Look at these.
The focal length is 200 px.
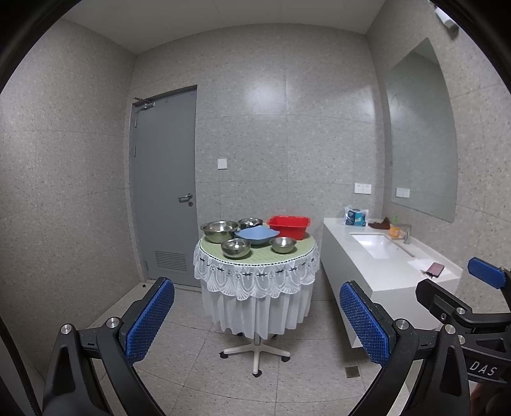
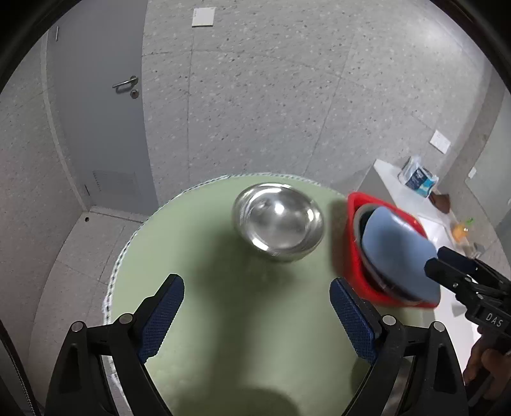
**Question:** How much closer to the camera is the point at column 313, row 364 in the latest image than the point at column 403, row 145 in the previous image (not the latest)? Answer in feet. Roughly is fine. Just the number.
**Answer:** 3

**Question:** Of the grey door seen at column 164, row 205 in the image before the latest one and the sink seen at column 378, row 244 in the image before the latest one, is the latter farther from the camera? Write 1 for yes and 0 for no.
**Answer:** 0

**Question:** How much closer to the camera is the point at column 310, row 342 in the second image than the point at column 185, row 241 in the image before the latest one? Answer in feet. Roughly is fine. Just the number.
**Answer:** 5

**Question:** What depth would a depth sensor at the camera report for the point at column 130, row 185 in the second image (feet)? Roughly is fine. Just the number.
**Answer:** 4

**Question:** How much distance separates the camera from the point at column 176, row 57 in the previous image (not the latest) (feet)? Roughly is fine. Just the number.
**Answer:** 5

